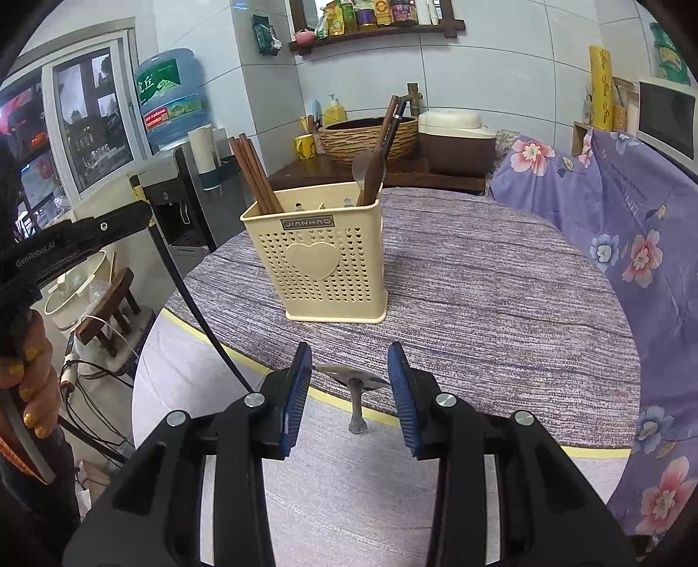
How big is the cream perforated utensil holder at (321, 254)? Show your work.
Actual size ≈ 16.5 cm
Edges: (309, 187), (318, 320)
Size in pixels = sqrt((318 - 309)^2 + (320 - 187)^2) = 133 px
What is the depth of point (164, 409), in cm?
25.4
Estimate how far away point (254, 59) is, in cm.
72.8
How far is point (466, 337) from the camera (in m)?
0.285
